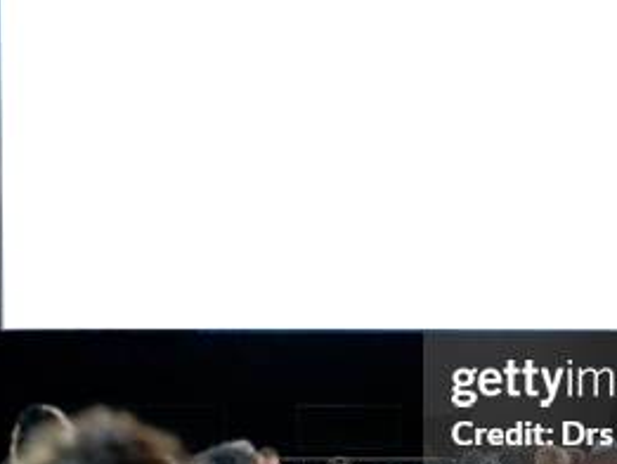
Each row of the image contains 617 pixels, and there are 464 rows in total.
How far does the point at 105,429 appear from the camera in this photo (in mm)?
1263

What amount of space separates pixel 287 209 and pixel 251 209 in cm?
28

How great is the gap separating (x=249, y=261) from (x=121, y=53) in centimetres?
192

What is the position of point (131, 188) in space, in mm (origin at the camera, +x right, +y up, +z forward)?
(-1399, 345, 9791)

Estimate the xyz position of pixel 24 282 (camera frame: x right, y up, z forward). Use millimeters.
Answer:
(-2303, -413, 10055)

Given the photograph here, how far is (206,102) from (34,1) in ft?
5.41

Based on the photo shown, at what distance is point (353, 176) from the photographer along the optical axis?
9727 millimetres

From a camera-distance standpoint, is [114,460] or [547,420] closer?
[114,460]

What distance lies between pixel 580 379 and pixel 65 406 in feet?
14.3

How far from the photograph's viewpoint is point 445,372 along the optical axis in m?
10.4

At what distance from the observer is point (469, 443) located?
10028 millimetres

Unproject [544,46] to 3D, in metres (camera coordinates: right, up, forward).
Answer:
(1.84, 1.45, 9.72)

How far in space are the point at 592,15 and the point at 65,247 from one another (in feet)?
15.0

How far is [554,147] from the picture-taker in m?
9.74

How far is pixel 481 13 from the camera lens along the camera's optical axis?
9750mm

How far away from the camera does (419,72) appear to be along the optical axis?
969 centimetres

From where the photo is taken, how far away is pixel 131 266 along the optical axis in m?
9.87

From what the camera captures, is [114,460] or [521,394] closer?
[114,460]

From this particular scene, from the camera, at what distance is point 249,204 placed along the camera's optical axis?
9.74m

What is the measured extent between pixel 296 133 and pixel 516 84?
175 cm

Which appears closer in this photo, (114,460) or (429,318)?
(114,460)
